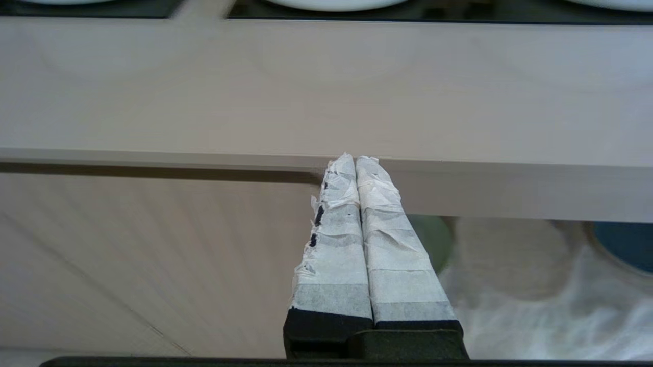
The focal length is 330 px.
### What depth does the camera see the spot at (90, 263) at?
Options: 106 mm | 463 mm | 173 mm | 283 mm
463 mm

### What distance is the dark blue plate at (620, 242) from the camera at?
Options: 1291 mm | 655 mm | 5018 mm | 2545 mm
655 mm

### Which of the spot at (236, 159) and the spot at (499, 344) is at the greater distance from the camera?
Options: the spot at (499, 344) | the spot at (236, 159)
the spot at (499, 344)

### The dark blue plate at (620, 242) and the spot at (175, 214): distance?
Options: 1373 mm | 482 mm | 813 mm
813 mm

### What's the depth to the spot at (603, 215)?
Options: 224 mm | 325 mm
325 mm

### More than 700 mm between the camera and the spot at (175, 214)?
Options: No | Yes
No

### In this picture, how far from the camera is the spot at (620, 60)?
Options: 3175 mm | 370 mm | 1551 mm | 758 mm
370 mm

